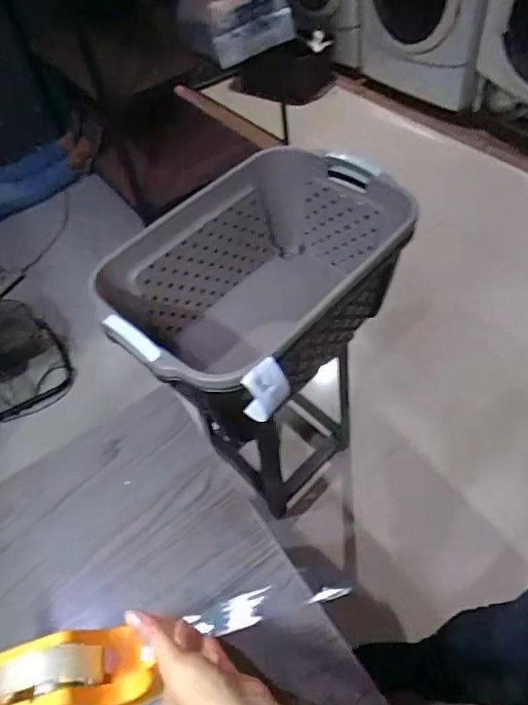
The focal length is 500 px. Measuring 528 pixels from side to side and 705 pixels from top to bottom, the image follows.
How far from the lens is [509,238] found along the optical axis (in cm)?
206.3

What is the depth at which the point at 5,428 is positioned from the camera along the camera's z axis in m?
1.696

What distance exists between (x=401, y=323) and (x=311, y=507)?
78.8cm

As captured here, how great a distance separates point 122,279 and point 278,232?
0.393 m

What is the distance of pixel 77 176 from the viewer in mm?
2629

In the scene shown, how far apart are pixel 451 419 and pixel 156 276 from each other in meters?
1.040

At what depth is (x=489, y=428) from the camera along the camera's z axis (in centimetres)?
153.4

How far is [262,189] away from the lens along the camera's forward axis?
3.485 ft

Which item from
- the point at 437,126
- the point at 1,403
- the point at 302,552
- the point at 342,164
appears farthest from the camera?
the point at 437,126

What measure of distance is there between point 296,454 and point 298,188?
73.4 centimetres

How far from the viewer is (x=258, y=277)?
1.171m

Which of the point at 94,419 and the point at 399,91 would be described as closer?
the point at 94,419

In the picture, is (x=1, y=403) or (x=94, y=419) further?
(x=94, y=419)

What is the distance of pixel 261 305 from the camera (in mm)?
1197

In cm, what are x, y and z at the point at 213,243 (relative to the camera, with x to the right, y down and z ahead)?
(-10.6, -23.0, 104.9)

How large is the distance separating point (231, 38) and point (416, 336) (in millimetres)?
1281

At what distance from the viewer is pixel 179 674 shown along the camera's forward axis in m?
0.394

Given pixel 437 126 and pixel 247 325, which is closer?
pixel 247 325

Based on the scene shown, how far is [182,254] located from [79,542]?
0.589 meters

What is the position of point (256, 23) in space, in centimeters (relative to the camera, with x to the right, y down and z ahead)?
(-2.6, -117.7, 175.1)

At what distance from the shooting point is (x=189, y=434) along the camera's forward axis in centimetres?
67.8

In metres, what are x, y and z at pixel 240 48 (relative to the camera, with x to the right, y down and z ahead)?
(-0.090, -1.188, 1.913)

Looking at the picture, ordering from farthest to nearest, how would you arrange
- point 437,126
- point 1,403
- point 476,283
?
point 437,126 > point 476,283 > point 1,403
